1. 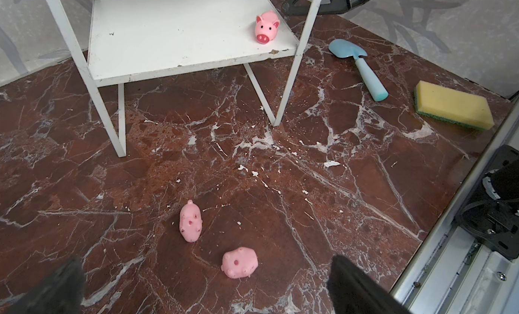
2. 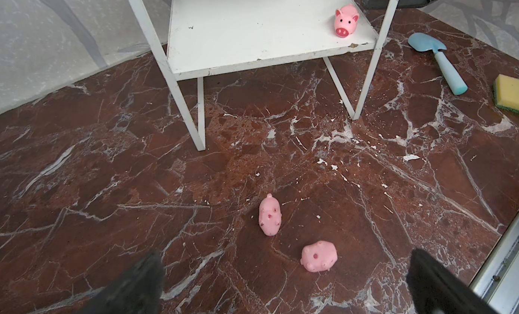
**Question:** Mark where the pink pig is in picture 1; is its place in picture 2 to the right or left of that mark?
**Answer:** right

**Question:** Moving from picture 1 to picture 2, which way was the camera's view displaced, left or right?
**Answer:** left

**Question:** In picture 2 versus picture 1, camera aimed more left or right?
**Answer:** left

